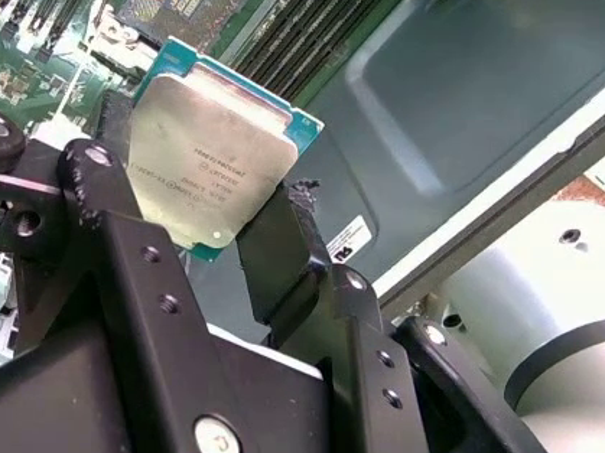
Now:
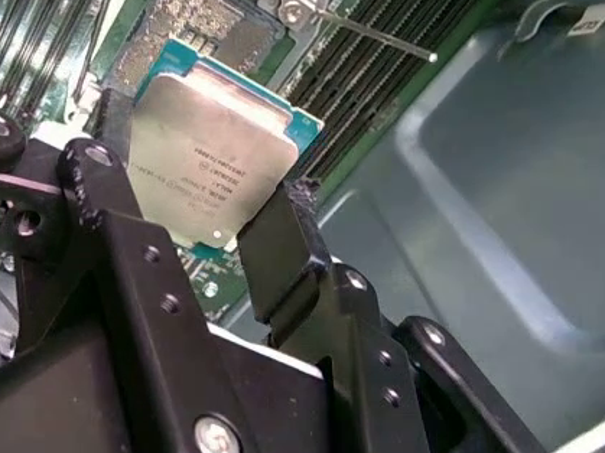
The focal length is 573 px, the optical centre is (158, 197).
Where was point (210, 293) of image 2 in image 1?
hidden
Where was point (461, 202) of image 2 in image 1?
[386, 114]
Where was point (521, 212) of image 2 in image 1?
[423, 116]
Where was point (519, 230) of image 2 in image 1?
[420, 128]
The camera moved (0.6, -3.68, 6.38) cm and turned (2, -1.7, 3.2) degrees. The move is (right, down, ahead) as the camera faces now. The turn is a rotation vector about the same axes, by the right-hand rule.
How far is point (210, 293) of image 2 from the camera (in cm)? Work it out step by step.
Match in image 1: hidden, so can't triangulate
Depth ≈ 29.6 cm
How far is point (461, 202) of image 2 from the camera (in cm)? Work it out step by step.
Match in image 1: (386, 114)
Lens distortion: small
With the camera's turn undone = (386, 114) rotated by (-2, 1.7, -3.2) degrees = (400, 120)
Parallax in y = 120 − 202 = -82 px
Pixels from centre = 120 − 197 = -77 px
Depth = (focal length × move down − pixels from centre × move ahead) ÷ parallax = (573 × (-3.68) − (-77) × 6.38) ÷ (-82) = (-2108.64 − (-491.26)) ÷ (-82) = -1617.38 ÷ (-82) = 19.7 cm
